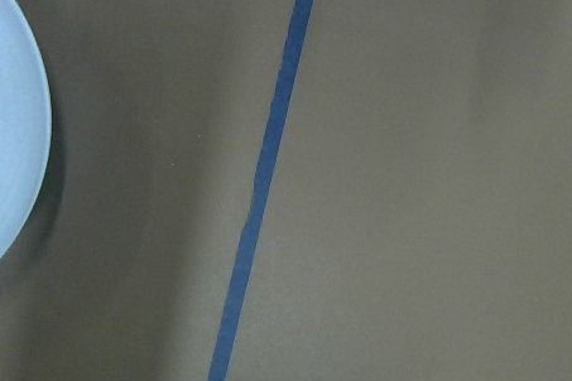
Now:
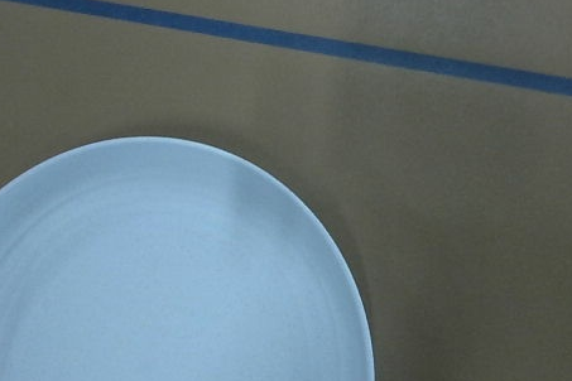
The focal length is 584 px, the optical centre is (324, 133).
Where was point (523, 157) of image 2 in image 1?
out of view
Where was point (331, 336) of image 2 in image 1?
[23, 80]
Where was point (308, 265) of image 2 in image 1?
out of view
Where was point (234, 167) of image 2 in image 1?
out of view
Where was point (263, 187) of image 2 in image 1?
out of view
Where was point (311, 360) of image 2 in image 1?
[9, 101]
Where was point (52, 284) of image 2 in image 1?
out of view
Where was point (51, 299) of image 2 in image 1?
out of view
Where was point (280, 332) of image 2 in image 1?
out of view
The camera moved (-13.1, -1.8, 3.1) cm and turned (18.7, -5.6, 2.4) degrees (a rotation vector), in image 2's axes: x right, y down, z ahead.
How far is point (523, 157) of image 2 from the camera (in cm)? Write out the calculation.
Same point in image 1: out of view, so can't triangulate
Depth by eye ~ 31.2 cm
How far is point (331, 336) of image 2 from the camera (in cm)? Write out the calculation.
Same point in image 1: (23, 80)
Lens distortion: small
With the camera's turn undone = (23, 80) rotated by (-18.7, 5.6, -2.4) degrees = (87, 283)
Parallax in x = 87 - 331 = -244 px
Pixels from centre = 87 - 324 = -237 px
Depth = (focal length * move right - pixels from centre * move ahead) / parallax = (584 * (-13.1) - (-237) * 3.1) / (-244) = (-7650.4 - (-734.7)) / (-244) = -6915.7 / (-244) = 28.3 cm
